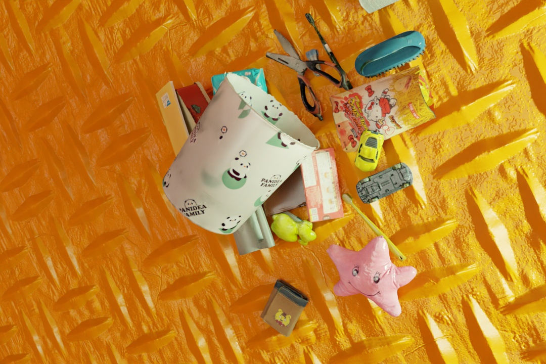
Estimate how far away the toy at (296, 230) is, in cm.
104.1
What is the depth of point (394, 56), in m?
0.871
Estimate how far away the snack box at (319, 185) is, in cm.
99.9
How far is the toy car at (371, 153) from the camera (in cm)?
94.2
